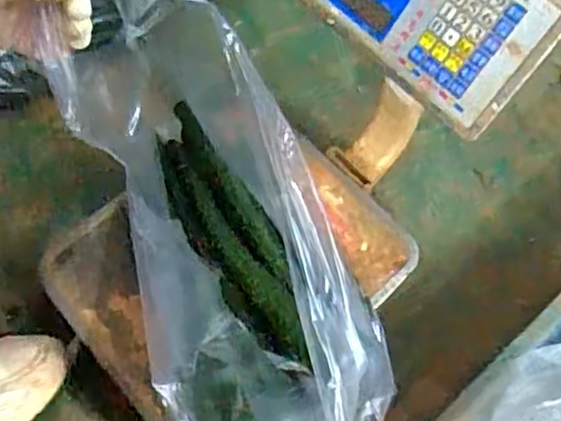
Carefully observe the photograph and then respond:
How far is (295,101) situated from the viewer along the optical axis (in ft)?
2.98

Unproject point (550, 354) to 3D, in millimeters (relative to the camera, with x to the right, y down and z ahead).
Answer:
(256, 135, 601)

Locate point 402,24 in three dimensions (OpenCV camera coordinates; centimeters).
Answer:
(11.2, -17.0, 55.0)

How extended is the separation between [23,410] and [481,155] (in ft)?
2.14

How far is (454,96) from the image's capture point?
53.8 centimetres

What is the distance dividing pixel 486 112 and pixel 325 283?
19.9 centimetres

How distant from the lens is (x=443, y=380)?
76.0 cm

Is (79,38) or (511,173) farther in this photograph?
(511,173)

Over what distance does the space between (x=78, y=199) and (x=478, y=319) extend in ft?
1.88

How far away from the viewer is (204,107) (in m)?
0.75

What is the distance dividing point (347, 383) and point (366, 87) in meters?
0.48

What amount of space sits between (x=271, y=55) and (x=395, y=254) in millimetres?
403

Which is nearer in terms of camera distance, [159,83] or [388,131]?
[159,83]

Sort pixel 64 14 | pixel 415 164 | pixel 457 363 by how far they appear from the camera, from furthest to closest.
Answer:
pixel 415 164 > pixel 457 363 > pixel 64 14

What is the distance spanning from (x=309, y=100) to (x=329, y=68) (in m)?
0.06

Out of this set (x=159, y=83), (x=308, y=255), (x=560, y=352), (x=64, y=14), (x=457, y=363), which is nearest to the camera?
(x=64, y=14)

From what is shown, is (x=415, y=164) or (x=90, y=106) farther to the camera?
(x=415, y=164)

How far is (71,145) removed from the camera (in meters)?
0.89

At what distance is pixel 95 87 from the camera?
1.774ft

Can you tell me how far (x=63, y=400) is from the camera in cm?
71.2

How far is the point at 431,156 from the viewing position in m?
0.87

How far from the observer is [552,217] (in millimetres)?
834

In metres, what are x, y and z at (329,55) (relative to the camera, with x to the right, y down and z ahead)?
(0.074, -0.236, 0.921)
